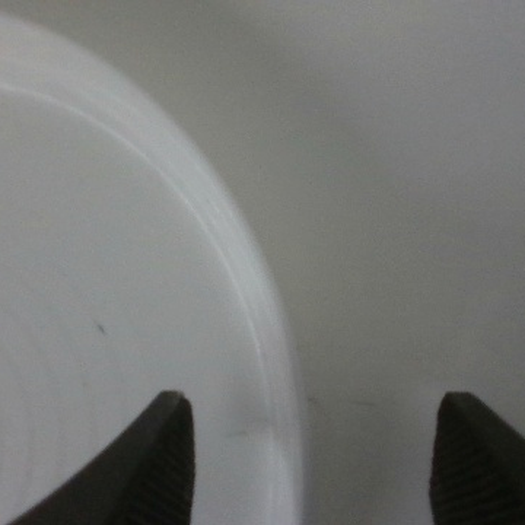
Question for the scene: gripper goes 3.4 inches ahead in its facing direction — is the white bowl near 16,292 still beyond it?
No.
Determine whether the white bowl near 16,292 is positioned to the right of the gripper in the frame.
No.
